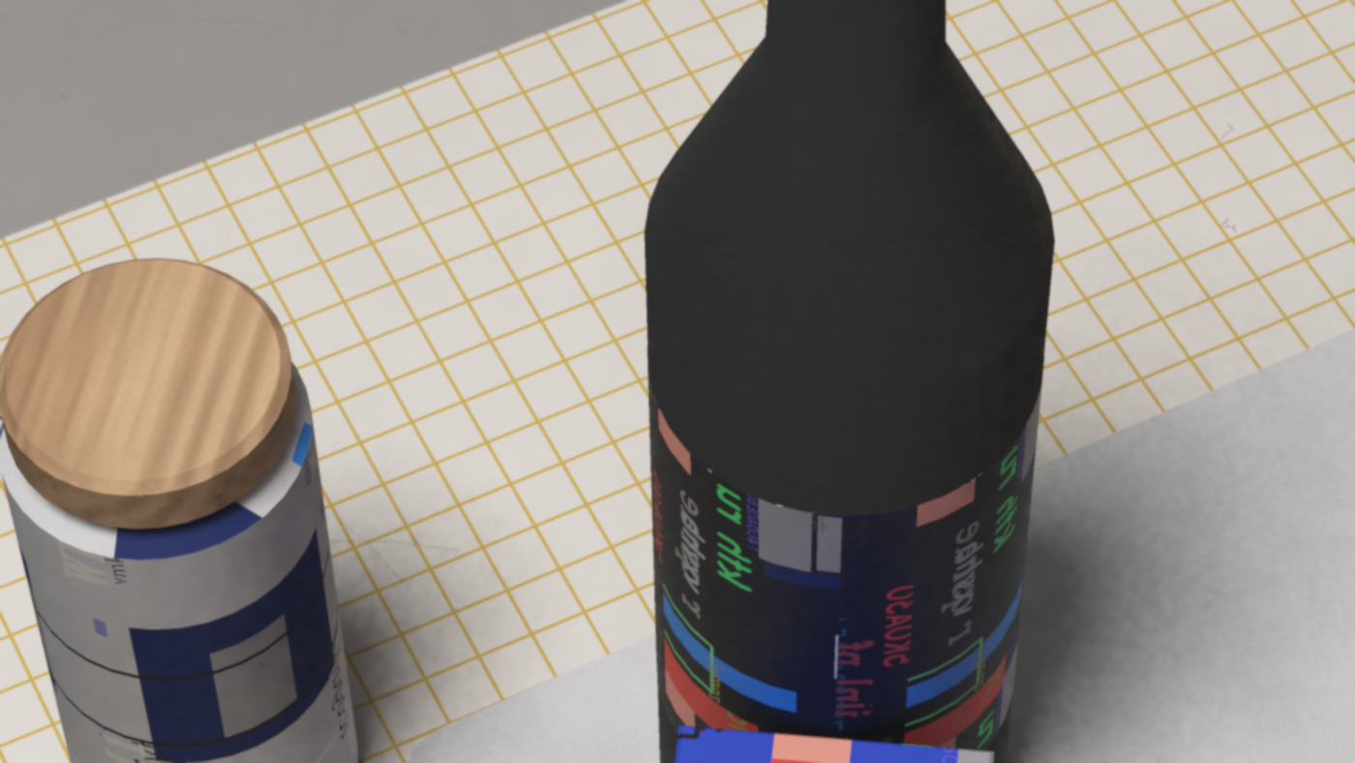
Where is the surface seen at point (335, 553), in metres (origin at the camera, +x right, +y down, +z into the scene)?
(-0.078, 0.039, 0.989)

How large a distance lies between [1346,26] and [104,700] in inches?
14.88

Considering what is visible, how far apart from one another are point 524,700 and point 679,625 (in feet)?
0.323

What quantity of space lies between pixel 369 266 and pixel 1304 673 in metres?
0.242

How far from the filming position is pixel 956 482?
32.02 inches

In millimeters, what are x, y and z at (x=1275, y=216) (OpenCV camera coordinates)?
(143, -40, 1044)

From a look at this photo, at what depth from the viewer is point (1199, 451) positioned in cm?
100.3

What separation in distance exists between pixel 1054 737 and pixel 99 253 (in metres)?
0.260

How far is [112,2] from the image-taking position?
2312 mm

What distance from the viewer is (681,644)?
0.881 m

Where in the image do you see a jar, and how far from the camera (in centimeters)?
(173, 521), 82.5 centimeters

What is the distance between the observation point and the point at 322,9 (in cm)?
230.8

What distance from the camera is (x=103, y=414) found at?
0.825m

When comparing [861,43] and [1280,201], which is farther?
[1280,201]

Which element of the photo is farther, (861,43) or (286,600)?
(286,600)

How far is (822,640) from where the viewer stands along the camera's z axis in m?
0.847

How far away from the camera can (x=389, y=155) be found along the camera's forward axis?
1.058m

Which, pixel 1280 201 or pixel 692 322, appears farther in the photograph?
pixel 1280 201
